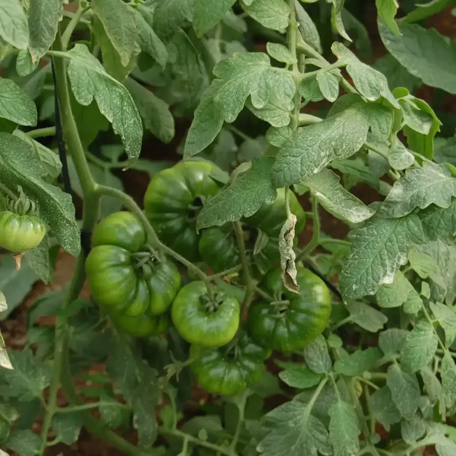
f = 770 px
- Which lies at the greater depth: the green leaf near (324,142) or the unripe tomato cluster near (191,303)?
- the unripe tomato cluster
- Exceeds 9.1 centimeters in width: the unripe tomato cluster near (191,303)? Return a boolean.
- true
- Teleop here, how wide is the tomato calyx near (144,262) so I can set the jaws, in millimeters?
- 27 millimeters
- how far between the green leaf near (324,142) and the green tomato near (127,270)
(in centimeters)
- 20 centimeters
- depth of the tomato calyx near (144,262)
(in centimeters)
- 64 centimeters
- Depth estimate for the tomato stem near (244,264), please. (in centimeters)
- 66 centimeters
